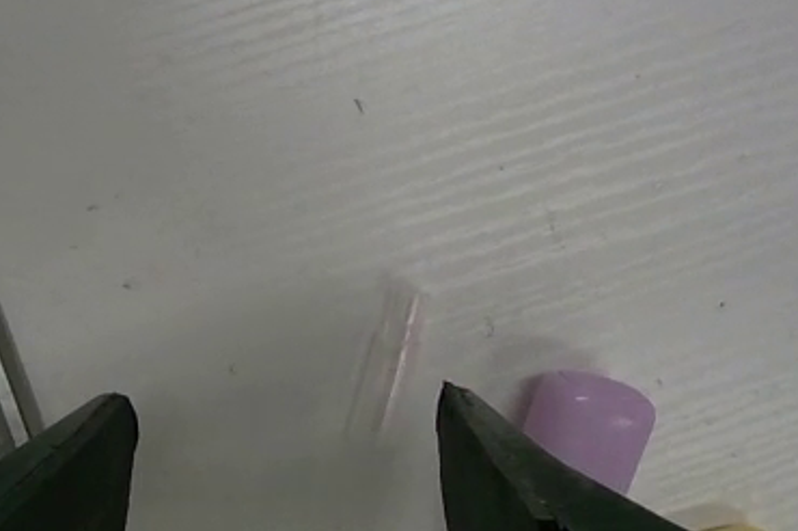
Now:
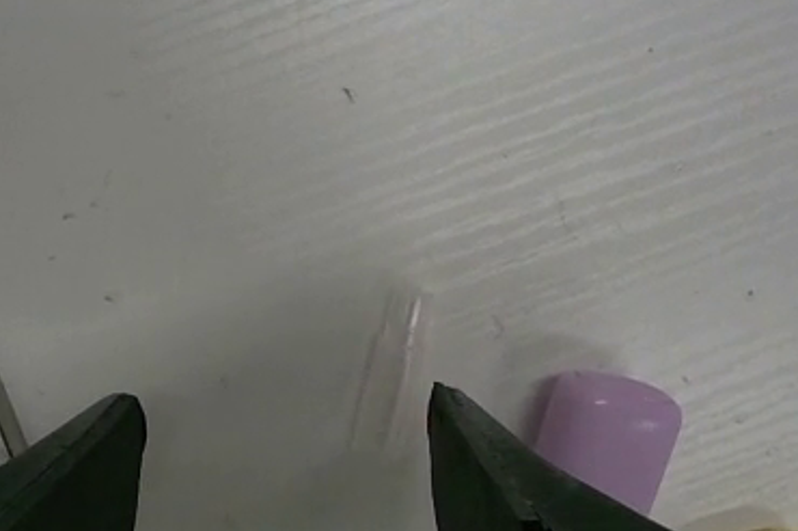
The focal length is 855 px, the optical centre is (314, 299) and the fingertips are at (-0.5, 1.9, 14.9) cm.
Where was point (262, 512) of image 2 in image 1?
[261, 494]
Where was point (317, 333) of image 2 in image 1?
[320, 327]
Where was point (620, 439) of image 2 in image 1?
[598, 435]
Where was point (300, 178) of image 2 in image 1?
[311, 181]
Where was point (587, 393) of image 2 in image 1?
[569, 392]
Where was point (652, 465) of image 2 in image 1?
[626, 461]
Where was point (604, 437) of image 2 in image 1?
[584, 433]
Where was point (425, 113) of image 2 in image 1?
[429, 126]
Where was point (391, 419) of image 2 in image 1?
[385, 410]
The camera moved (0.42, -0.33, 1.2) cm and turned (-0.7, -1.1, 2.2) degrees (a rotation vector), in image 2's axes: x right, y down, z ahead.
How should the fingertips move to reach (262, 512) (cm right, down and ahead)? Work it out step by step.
In image 1: (261, 494)
Lens distortion: small
Corrected for the turn = (261, 494) rotated by (0.7, 1.1, -2.2) degrees = (285, 484)
Parallax in y = 484 - 512 = -28 px
Pixels from centre = 484 - 299 = 185 px
Depth = (focal length × move down - pixels from centre × move ahead) / parallax = (855 × (-0.33) - 185 × 1.2) / (-28) = (-282.15 - 222) / (-28) = -504.15 / (-28) = 18.0 cm
Right of the camera = (x - centre x) × depth / focal length = (262 - 314) × 18.0 / 855 = -1.1 cm
Down from the camera = (y - centre y) × depth / focal length = (512 - 299) × 18.0 / 855 = 4.5 cm
From the fingertips = (right, down, depth) - fingertips = (-1.1, 4.5, 18.0) - (-0.5, 1.9, 14.9) = (-0.6, 2.6, 3.1) cm
Between the fingers? no
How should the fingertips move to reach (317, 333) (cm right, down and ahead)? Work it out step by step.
In image 1: (320, 327)
Lens distortion: small
Corrected for the turn = (320, 327) rotated by (0.7, 1.1, -2.2) degrees = (337, 316)
Parallax in x = 337 - 317 = 20 px
Pixels from centre = 337 - 314 = 23 px
Depth = (focal length × move right - pixels from centre × move ahead) / parallax = (855 × 0.42 - 23 × 1.2) / 20 = (359.1 - 27.6) / 20 = 331.5 / 20 = 16.6 cm
Right of the camera = (x - centre x) × depth / focal length = (317 - 314) × 16.6 / 855 = 0.1 cm
Down from the camera = (y - centre y) × depth / focal length = (333 - 299) × 16.6 / 855 = 0.7 cm
From the fingertips = (right, down, depth) - fingertips = (0.1, 0.7, 16.6) - (-0.5, 1.9, 14.9) = (0.6, -1.2, 1.7) cm
Between the fingers? no
